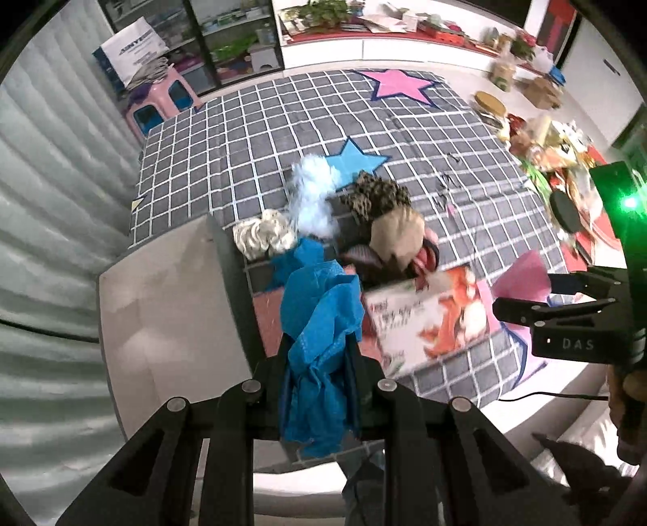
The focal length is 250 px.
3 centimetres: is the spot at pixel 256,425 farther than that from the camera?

Yes

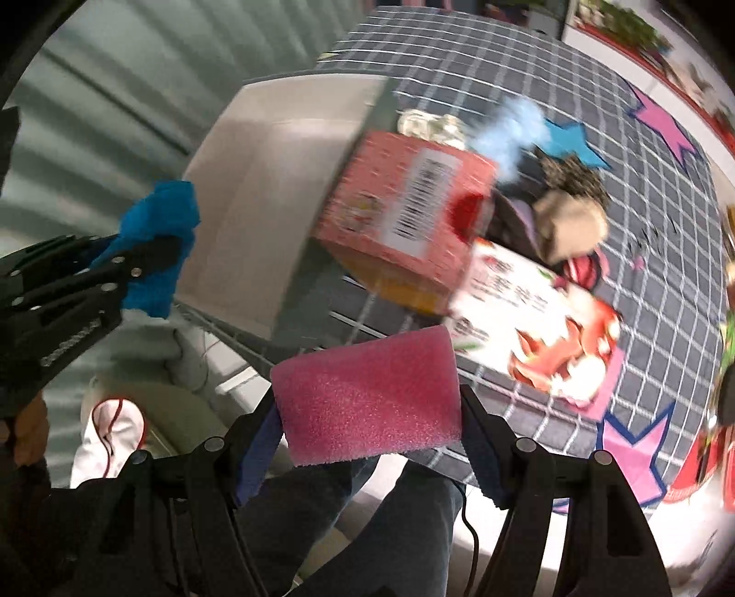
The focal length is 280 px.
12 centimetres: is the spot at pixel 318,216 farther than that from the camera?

Yes

